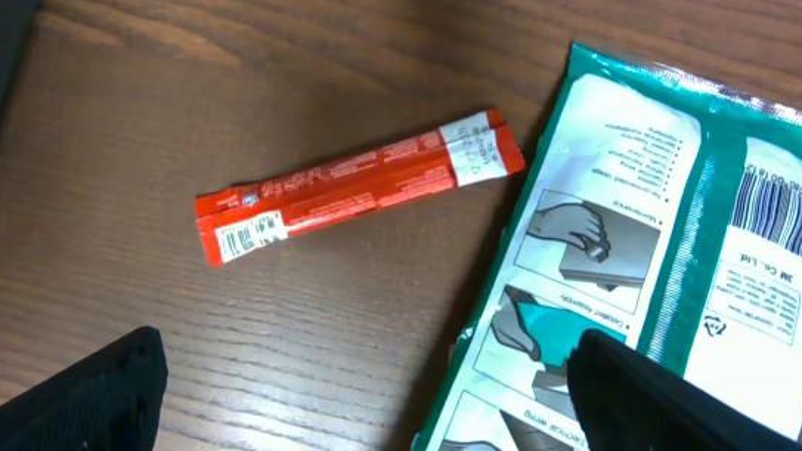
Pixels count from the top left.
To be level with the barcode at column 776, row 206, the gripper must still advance 11 cm.
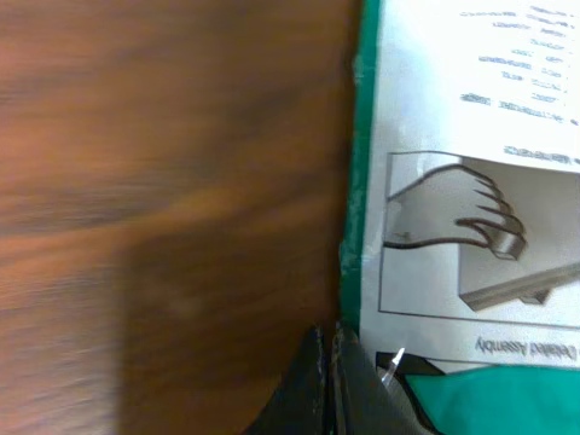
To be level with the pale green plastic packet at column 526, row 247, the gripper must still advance 2 cm.
